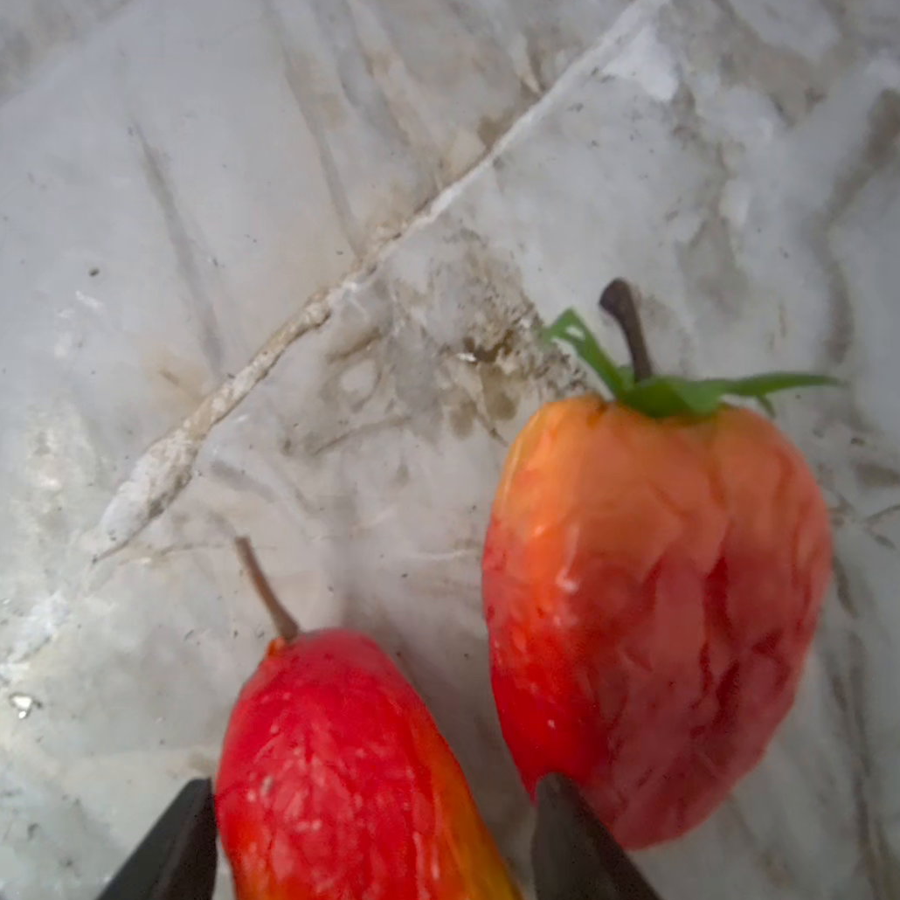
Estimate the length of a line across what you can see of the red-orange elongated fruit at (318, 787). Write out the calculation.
True span ≈ 3.5 cm
Opposite edges: (217, 811), (453, 756)
Span in the image = √((453 - 217)² + (811 - 756)²) = 242 px
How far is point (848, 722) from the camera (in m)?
0.122
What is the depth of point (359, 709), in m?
0.086
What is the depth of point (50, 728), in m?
0.112
